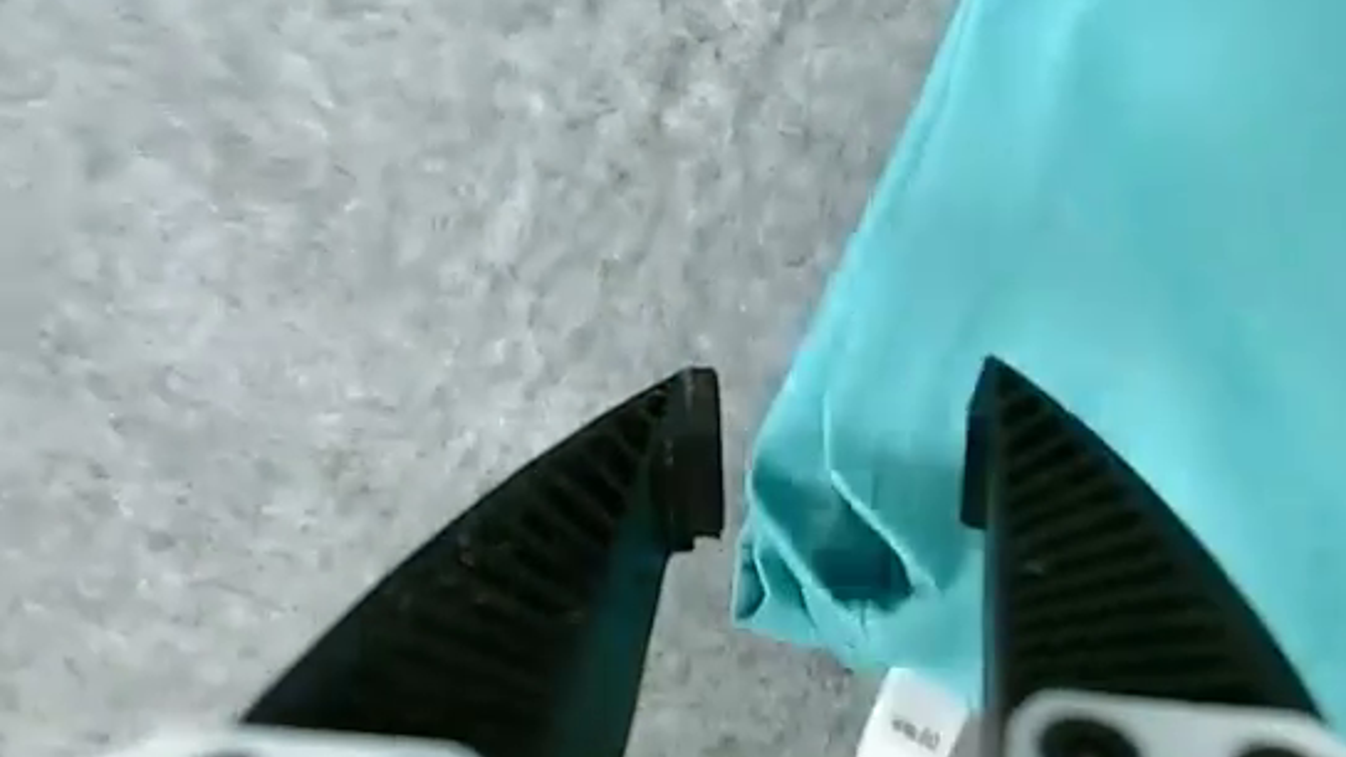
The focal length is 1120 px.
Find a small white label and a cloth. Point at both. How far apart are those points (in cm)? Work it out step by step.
Small white label: pixel (916, 728), depth: about 19.9 cm
Cloth: pixel (817, 543), depth: about 17.5 cm
Gap in the image plane: about 4.4 cm
Depth gap = 19.9 - 17.5 = 2.4 cm
Total distance = sqrt(gap in the image plane^2 + depth gap^2) = sqrt(4.4^2 + 2.4^2) = 5.0 cm
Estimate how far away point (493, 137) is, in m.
0.17
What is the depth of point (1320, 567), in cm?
19.3
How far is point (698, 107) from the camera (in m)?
0.17
